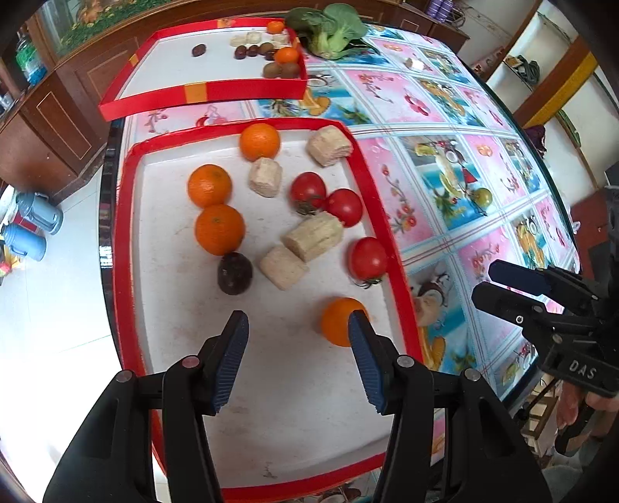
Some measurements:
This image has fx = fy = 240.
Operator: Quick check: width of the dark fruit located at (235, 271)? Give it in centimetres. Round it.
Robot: About 2 cm.
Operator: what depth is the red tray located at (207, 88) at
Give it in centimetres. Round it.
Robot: Roughly 20 cm from the viewpoint.
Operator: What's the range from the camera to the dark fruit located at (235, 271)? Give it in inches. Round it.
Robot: It's 6 in away.
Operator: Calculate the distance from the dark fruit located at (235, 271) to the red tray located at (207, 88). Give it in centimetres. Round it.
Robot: approx 21 cm
